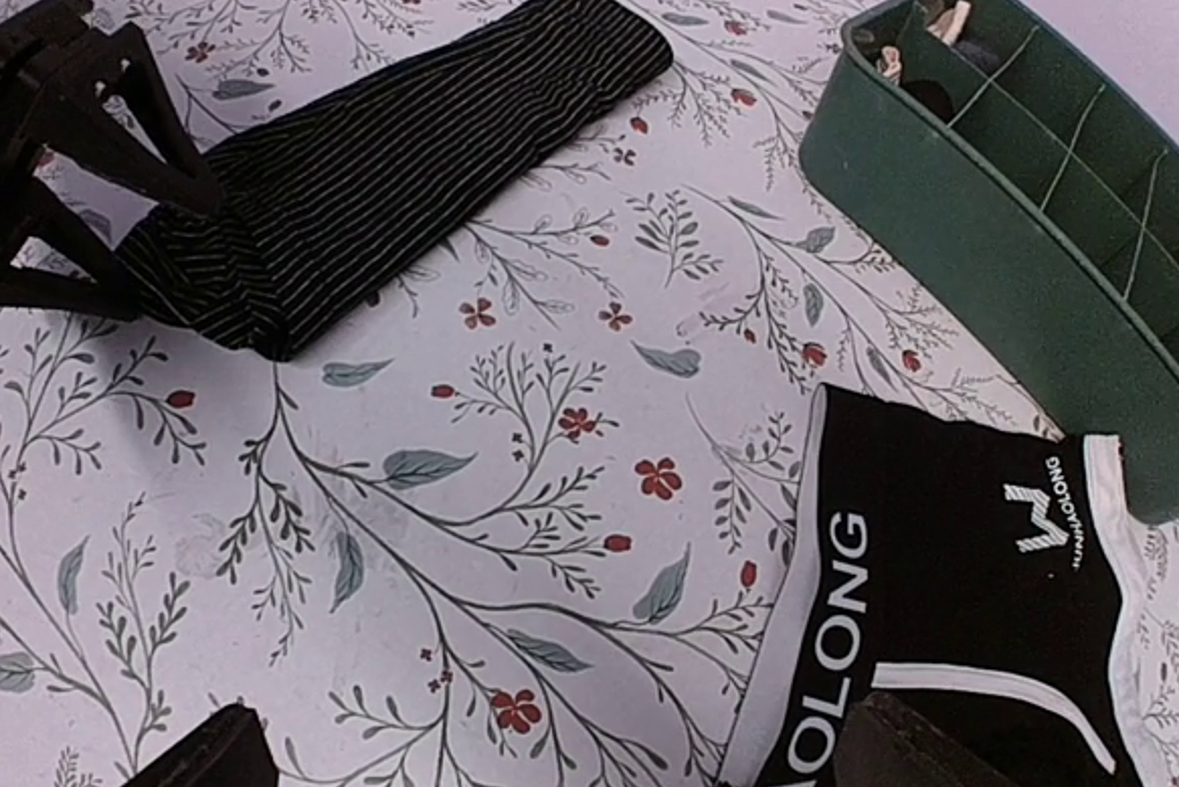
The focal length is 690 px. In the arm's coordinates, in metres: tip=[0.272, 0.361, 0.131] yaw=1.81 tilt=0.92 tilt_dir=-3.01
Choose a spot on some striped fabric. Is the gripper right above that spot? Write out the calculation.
Striped fabric: at (344, 187)
Spot straight below the gripper: (504, 732)
Offset right in the picture ≈ -0.070 m
Offset up in the picture ≈ 0.203 m
Picture right, in the arm's axes = (cos(yaw), sin(yaw)) = (cos(1.81), sin(1.81)) = (-0.237, 0.972)
Picture up, in the arm's axes = (-sin(yaw), cos(yaw)) = (-0.972, -0.237)
Move = offset right · picture right + offset up · picture up = -0.070 · (-0.237, 0.972) + 0.203 · (-0.972, -0.237) = (-0.181, -0.116) m
Target = tip + move = (0.272, 0.361) + (-0.181, -0.116) = (0.091, 0.245) m
Length of the move = √((-0.181)² + (-0.116)²) = 0.215 m
Lined up (within 0.02 m)? 0.215 ≥ 0.02, so no
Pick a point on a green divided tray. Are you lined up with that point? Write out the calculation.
Green divided tray: at (1004, 217)
Spot straight below the gripper: (504, 732)
Offset right in the picture ≈ 0.202 m
Offset up in the picture ≈ 0.177 m
Picture right, in the arm's axes = (cos(yaw), sin(yaw)) = (cos(1.81), sin(1.81)) = (-0.237, 0.972)
Picture up, in the arm's axes = (-sin(yaw), cos(yaw)) = (-0.972, -0.237)
Move = offset right · picture right + offset up · picture up = 0.202 · (-0.237, 0.972) + 0.177 · (-0.972, -0.237) = (-0.220, 0.154) m
Target = tip + move = (0.272, 0.361) + (-0.220, 0.154) = (0.052, 0.515) m
Length of the move = √((-0.220)² + 0.154²) = 0.269 m
Lined up (within 0.02 m)? 0.269 ≥ 0.02, so no
